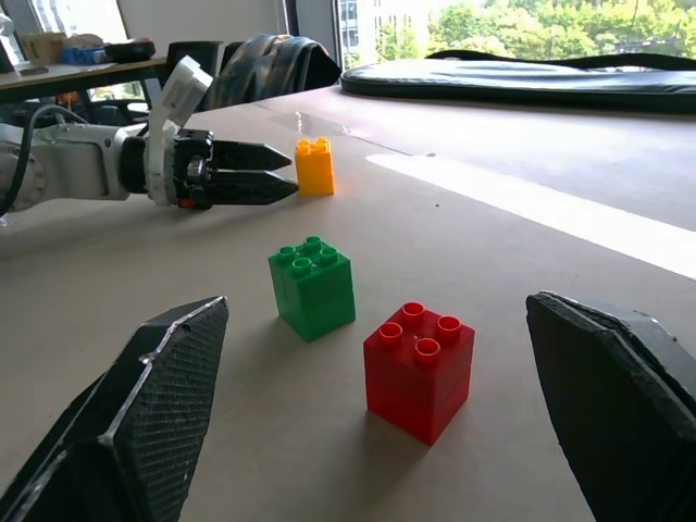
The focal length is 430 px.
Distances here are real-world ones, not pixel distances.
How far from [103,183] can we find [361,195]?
0.708 feet

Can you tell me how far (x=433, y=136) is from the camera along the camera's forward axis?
509mm

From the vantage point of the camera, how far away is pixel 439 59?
34.31 inches

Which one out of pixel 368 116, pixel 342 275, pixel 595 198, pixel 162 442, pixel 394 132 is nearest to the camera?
pixel 162 442

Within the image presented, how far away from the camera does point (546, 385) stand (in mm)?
90

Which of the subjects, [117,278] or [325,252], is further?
[117,278]

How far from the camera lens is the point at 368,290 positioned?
0.255 m

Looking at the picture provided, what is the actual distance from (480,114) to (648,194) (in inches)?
11.65

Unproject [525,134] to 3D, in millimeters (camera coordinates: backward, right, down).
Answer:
(-489, 213, -146)

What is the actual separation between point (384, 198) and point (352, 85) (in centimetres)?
50.2

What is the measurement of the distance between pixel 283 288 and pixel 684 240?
0.842 ft

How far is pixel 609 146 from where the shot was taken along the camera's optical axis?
43.2cm

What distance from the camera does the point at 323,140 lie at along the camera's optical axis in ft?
1.242

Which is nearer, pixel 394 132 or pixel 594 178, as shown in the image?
pixel 594 178

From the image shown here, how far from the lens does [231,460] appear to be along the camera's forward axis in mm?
165

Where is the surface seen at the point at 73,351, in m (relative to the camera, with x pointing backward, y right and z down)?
(-0.228, -0.144, 0.049)

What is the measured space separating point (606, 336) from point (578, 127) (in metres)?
0.517

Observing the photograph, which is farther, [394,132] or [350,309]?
[394,132]

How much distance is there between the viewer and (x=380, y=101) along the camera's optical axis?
0.711m

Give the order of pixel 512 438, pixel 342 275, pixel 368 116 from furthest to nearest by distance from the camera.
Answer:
1. pixel 368 116
2. pixel 342 275
3. pixel 512 438

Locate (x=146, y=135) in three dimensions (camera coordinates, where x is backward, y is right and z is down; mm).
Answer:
(-354, -163, -105)

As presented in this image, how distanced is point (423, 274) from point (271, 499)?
0.156 meters

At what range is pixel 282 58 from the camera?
3.318 ft
